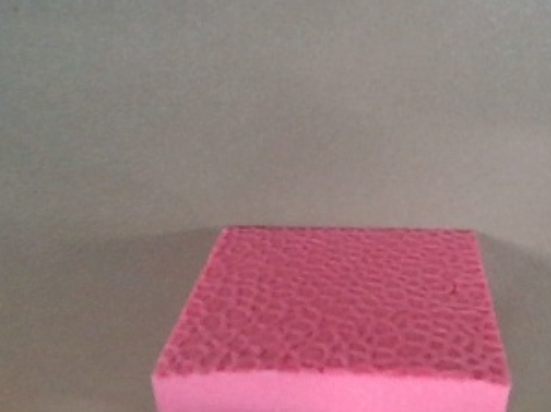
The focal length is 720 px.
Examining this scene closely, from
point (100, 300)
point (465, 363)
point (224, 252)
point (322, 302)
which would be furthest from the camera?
point (100, 300)

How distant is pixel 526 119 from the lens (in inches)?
5.97

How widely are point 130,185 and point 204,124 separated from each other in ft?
0.080

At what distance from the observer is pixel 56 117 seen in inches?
6.75

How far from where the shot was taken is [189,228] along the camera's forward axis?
0.177m

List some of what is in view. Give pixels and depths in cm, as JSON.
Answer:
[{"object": "deep pink block", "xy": [328, 368], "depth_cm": 11.2}]

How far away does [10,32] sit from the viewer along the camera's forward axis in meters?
0.165

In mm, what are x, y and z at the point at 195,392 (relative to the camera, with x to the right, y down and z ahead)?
(-12, 29, 114)

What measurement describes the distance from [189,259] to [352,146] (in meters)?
0.050

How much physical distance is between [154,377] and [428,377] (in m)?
0.042

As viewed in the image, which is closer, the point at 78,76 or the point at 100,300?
the point at 78,76

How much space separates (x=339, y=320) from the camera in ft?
0.415

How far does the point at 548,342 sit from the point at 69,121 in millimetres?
127

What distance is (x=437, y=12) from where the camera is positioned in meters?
0.146

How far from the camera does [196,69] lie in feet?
0.528

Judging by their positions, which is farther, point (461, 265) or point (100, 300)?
point (100, 300)

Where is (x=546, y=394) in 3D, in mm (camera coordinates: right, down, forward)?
(70, 49, 179)

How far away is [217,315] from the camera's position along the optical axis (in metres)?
0.129
